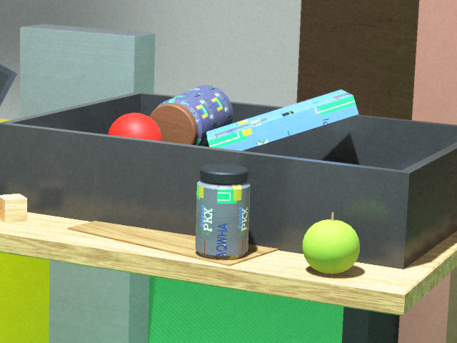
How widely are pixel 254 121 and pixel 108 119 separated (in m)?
0.31

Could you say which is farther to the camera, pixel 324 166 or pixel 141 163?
pixel 141 163

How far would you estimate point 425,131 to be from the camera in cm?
200.5

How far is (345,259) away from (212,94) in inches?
22.13

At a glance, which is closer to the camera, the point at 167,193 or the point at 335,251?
the point at 335,251

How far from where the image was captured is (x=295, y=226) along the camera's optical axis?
5.562 ft

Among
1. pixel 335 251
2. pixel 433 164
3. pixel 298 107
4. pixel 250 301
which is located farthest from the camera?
pixel 250 301

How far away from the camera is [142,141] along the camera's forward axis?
1.77 meters

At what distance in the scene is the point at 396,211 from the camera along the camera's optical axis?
1634 millimetres

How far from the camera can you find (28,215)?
1.85 meters

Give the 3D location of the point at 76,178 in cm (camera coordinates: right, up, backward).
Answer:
(-20.6, -0.9, -182.6)

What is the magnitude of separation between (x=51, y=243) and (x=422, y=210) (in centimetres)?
47.5

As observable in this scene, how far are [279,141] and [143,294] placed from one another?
1.93 meters

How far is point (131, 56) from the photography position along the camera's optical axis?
3749 millimetres

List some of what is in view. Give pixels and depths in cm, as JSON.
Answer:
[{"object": "book", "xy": [284, 121], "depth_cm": 185.2}]

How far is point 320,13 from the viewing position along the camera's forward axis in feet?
23.70

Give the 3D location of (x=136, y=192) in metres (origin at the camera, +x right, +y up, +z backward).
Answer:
(-0.123, -0.028, -1.789)

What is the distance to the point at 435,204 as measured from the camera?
5.705 feet
